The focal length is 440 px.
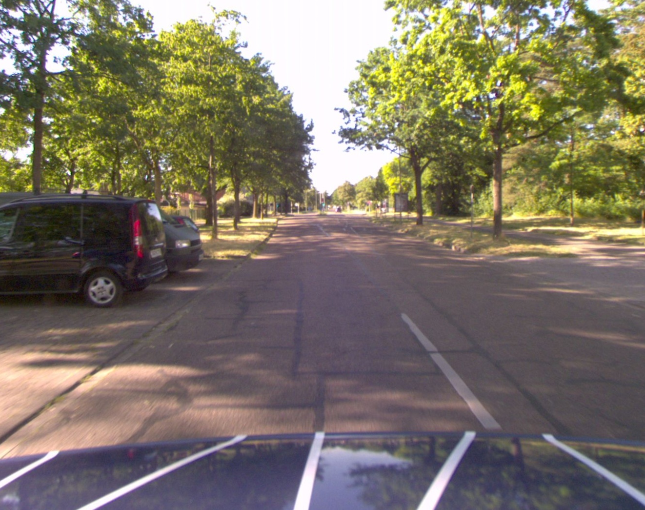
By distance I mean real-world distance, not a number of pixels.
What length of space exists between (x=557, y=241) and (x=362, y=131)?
44.4ft

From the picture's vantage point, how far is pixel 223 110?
1749cm

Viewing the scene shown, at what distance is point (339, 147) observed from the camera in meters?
33.4

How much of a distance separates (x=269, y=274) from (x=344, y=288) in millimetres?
2525

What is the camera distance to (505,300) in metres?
8.78

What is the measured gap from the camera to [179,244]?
9.59 metres

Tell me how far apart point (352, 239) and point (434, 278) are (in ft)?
42.5

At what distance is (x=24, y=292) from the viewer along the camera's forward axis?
704 cm

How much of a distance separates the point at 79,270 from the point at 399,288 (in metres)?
6.23

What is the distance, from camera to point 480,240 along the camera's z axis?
2140cm

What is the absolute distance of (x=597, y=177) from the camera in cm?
2574

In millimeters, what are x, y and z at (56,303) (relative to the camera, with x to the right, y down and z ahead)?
(-4225, 739, 7144)

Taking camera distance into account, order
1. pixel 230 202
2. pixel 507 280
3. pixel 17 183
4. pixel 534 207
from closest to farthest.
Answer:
pixel 507 280, pixel 17 183, pixel 534 207, pixel 230 202

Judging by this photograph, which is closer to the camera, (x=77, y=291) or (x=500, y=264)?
(x=77, y=291)

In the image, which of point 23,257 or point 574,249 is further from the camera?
point 574,249

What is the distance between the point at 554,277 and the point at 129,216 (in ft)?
35.0

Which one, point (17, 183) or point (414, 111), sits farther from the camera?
point (414, 111)

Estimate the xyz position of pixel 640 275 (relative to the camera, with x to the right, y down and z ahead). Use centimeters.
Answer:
(813, 49, 1149)

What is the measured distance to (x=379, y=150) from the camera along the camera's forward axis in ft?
102

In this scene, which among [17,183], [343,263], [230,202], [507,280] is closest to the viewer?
[507,280]

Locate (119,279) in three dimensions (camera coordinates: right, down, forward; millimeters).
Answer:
(-3222, 376, 7121)

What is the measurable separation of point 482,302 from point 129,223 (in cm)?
644

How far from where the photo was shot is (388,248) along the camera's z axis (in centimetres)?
1982
